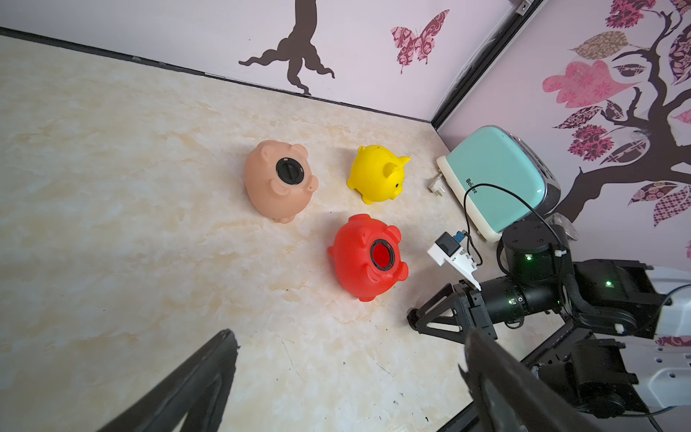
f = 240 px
> Teleop here, how wide is the peach-pink piggy bank so I can set the jaws in inches?
3.9 inches.
> Distance between the peach-pink piggy bank at column 281, row 183 and the yellow pig at column 378, row 174 please
I need it in inches.
8.0 inches.
> how wide would u say the yellow pig is
I need it in inches.
4.3 inches.
> Which one is more distant from the lens: the peach-pink piggy bank or the yellow pig?
The yellow pig.
